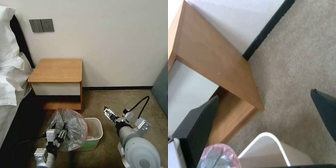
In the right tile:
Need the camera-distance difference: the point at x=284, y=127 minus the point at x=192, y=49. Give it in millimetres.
129

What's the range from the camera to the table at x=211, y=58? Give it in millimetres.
444

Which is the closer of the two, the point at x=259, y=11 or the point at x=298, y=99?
point at x=298, y=99

